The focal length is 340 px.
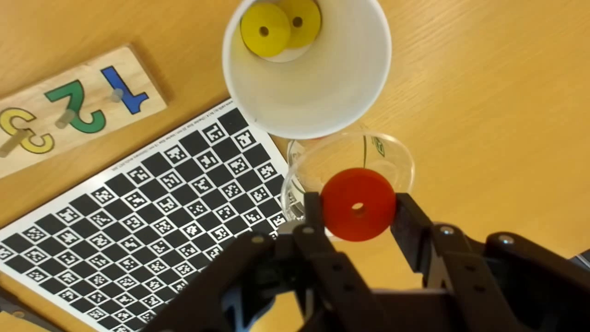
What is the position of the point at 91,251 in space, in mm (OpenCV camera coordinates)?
(-206, 85, 341)

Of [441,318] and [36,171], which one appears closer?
[441,318]

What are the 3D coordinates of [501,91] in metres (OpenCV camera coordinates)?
(0.207, -0.077, 0.341)

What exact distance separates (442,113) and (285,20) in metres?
0.192

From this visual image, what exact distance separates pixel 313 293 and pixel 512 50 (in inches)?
12.87

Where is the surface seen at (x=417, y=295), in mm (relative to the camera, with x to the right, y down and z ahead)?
(34, 36, 95)

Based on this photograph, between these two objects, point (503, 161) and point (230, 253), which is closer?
point (230, 253)

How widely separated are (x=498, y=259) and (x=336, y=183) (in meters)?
0.071

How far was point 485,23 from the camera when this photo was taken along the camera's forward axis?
0.974 feet

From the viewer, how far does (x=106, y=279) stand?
36.3cm

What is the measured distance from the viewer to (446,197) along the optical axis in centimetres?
41.2

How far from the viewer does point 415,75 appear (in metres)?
0.312

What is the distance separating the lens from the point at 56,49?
0.244 metres

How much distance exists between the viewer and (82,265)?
0.347m

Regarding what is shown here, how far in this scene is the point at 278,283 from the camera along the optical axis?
0.389ft

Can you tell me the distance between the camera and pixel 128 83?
0.256 metres

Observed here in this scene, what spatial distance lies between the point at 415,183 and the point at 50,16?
1.196 ft

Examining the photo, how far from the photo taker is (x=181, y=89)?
0.278 m

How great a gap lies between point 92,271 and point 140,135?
168mm

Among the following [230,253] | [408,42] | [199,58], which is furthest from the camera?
[408,42]

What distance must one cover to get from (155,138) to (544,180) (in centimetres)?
45.9

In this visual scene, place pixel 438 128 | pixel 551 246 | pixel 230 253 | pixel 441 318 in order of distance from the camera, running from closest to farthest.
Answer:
pixel 441 318, pixel 230 253, pixel 438 128, pixel 551 246

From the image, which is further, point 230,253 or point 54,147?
point 54,147
